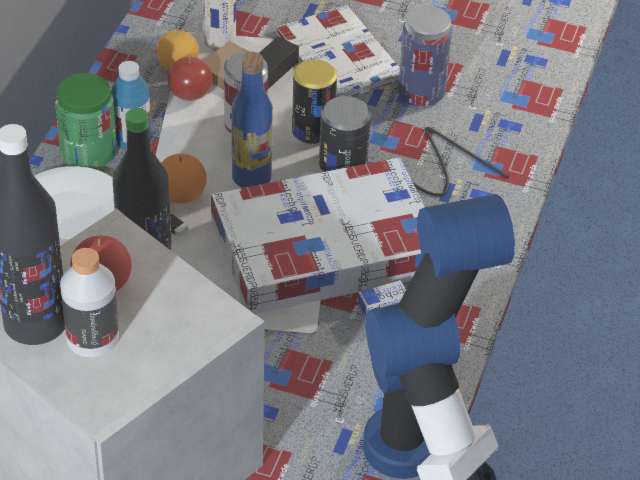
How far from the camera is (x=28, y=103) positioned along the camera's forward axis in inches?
122.57

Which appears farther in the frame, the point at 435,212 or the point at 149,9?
the point at 149,9

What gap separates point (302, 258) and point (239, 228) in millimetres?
106

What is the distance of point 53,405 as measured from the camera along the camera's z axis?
203.8 cm

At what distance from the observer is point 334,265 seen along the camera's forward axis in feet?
8.243

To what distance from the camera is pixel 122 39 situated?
9.593 ft

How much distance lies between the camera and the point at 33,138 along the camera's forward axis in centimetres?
317.7

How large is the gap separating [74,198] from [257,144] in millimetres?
286

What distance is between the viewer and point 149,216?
7.995 ft

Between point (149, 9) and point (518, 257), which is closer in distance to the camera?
point (518, 257)

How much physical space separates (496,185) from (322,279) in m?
0.361

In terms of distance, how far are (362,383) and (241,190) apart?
1.181 feet

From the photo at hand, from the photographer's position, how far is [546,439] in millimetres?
3391

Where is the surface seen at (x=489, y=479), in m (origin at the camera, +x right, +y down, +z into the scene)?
(0.190, 0.269, 2.016)

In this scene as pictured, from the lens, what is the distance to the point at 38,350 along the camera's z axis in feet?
6.868

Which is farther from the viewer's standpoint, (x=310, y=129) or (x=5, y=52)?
(x=5, y=52)

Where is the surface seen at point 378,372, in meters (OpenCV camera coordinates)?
(0.064, 0.144, 1.950)
